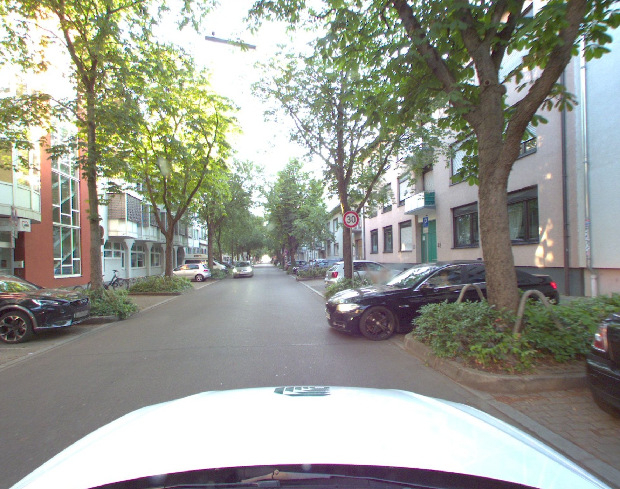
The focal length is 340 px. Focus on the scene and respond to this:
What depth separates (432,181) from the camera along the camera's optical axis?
65.1 feet

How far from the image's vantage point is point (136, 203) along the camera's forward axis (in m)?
24.9

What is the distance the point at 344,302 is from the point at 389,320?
924 mm

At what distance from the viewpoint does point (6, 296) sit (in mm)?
6879

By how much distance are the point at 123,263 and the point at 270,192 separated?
1331cm

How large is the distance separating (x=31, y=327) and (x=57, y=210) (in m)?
18.1

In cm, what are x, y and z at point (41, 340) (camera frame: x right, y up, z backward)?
(-576, -205, -700)

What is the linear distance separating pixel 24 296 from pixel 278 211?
103 feet

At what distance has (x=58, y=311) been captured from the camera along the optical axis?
716 centimetres

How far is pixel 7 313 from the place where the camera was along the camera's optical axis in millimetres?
6944

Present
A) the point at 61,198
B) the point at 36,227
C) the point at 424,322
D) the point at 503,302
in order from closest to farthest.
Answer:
the point at 503,302 → the point at 424,322 → the point at 36,227 → the point at 61,198

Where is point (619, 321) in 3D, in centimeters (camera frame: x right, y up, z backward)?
(265, -66, -300)

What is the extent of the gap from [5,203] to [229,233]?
1377 inches

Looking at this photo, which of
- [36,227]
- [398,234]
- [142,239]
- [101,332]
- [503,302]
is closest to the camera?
[503,302]

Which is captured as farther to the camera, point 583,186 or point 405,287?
point 583,186

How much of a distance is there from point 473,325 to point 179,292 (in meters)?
14.4

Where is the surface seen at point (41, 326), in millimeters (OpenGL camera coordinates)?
(-5660, -1714, -6877)

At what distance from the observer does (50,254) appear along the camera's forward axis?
55.7 ft

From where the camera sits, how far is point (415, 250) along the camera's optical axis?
2069 centimetres

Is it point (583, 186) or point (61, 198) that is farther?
point (61, 198)

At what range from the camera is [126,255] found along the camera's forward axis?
2616 cm

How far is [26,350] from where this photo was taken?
6262mm
